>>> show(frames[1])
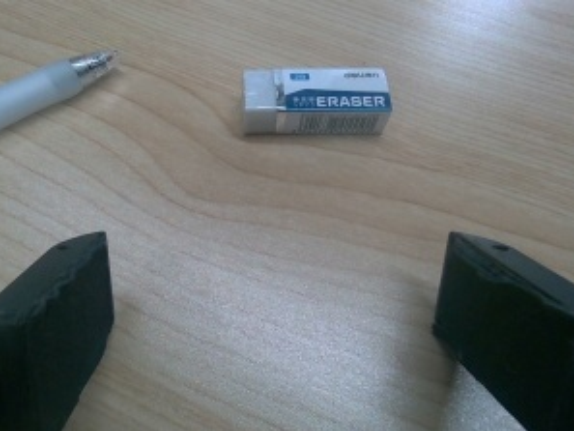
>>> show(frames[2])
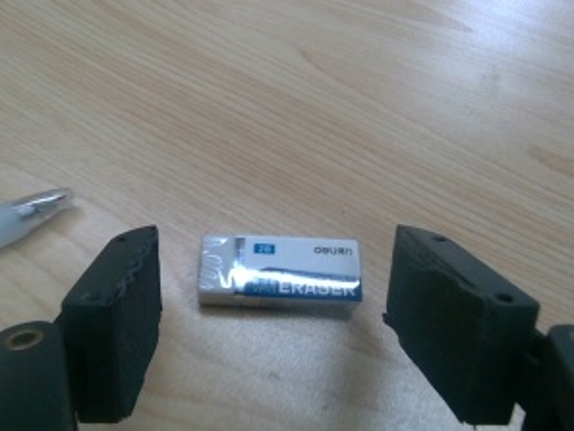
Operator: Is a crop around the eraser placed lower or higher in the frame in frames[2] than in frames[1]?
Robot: lower
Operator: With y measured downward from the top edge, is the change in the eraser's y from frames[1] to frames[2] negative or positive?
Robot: positive
